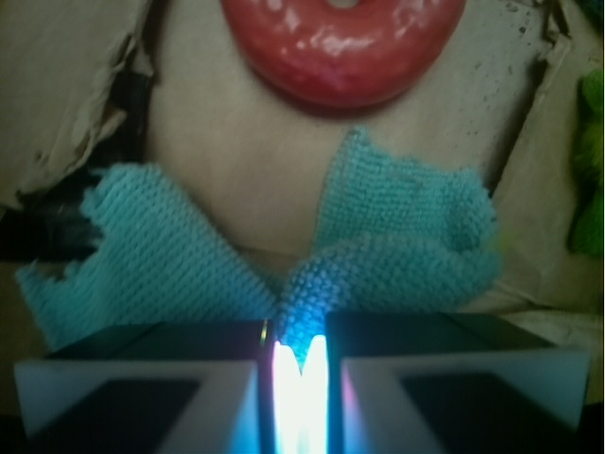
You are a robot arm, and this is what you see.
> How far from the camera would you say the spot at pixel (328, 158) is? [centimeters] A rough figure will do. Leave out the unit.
9
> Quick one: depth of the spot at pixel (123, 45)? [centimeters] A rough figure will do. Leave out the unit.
7
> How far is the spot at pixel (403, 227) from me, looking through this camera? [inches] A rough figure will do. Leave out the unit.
3
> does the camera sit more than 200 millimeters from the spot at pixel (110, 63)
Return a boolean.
false
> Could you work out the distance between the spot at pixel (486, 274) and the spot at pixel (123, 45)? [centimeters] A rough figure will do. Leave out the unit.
11
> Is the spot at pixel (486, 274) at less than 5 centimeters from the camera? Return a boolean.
false
